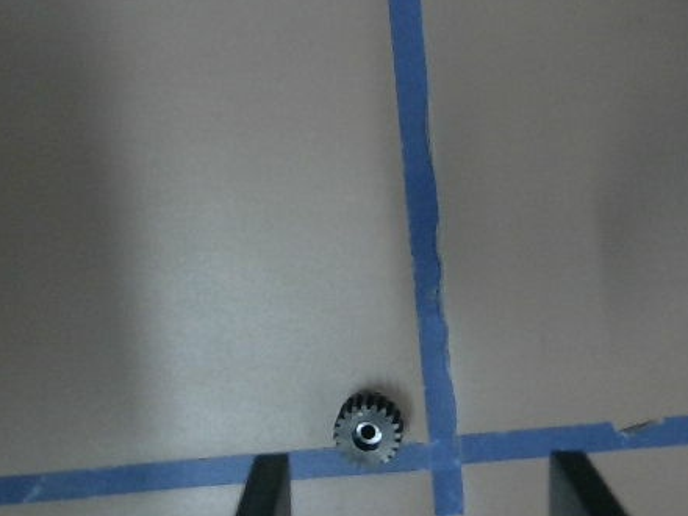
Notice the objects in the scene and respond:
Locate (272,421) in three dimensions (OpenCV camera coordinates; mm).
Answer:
(-23, 54, 243)

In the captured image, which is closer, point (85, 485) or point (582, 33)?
point (582, 33)

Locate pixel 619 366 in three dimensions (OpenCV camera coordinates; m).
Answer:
(0.088, 0.035, 0.232)

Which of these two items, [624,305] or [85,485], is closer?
[624,305]

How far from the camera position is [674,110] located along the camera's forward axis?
219mm

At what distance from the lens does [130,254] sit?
0.781ft

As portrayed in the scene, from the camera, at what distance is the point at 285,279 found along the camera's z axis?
0.236 m

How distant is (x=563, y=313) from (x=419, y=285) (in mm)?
47

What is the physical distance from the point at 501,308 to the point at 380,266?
0.041 metres

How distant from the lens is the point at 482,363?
23.5 centimetres

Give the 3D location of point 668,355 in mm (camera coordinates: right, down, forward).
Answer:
(103, 31, 230)

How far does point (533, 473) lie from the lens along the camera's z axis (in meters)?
0.239

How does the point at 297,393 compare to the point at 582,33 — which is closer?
the point at 582,33

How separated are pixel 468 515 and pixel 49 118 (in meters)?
0.188

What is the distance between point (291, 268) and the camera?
23.5 centimetres

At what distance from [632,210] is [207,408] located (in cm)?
15.1

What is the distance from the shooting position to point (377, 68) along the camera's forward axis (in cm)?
22.3

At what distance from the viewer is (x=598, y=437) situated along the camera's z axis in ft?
0.773

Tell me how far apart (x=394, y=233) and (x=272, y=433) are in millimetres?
78

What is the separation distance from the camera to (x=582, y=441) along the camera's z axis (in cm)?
23.6

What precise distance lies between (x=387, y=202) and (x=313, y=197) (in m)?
0.023
